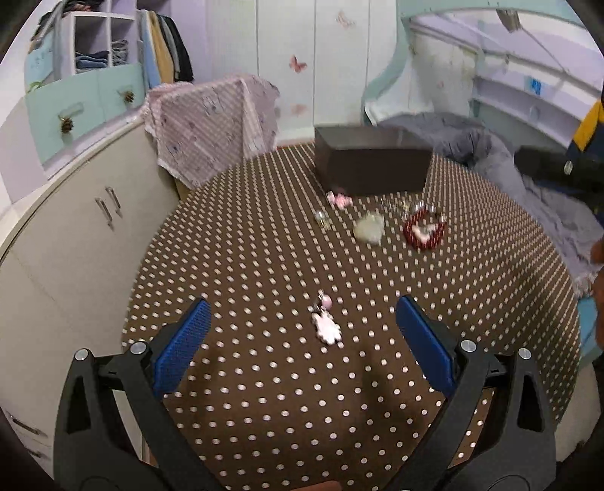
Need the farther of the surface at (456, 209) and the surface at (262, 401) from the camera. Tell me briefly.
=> It would be the surface at (456, 209).
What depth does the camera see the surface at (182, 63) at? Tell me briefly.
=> That's 999 millimeters.
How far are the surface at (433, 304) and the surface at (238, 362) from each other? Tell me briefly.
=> Somewhere around 156 millimeters.
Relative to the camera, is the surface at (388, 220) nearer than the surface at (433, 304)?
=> No
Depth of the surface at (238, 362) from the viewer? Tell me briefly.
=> I'd say 136 millimeters.
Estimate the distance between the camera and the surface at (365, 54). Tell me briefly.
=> Approximately 1286 millimeters.
